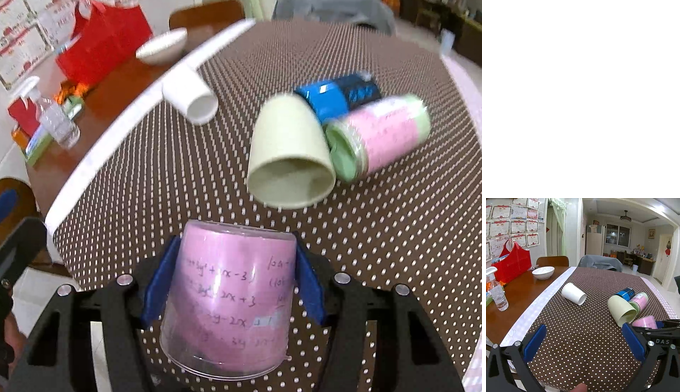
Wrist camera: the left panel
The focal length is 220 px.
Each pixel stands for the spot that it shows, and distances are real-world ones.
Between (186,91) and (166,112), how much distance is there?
90 millimetres

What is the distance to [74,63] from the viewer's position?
50.5 centimetres

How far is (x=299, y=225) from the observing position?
0.21 meters

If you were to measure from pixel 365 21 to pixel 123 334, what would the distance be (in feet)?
3.13

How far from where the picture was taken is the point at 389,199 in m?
0.19

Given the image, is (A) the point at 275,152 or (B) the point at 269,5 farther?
(B) the point at 269,5

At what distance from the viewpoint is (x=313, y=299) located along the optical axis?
0.242 feet

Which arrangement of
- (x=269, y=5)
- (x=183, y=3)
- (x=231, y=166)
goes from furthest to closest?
(x=269, y=5)
(x=183, y=3)
(x=231, y=166)

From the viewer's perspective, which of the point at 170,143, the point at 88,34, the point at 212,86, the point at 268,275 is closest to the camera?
the point at 268,275

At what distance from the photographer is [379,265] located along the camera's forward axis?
16.5 centimetres

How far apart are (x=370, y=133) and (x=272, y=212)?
12.1 centimetres

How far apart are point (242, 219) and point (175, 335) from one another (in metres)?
0.15

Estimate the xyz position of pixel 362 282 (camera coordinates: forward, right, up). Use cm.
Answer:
(16.2, 10.8, -7.8)

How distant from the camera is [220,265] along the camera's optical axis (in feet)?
0.27

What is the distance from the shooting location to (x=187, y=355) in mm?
74

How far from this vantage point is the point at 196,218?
0.751 feet

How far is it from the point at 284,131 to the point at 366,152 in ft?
0.25

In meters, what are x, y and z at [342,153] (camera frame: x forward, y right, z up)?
(0.179, 0.091, 0.037)

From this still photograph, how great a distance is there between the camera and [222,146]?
10.85 inches

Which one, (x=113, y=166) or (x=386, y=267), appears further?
(x=113, y=166)

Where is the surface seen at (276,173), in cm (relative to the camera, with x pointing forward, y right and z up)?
(21.5, 3.6, 2.2)

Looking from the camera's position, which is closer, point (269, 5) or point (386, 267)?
point (386, 267)

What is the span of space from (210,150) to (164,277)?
0.705 ft
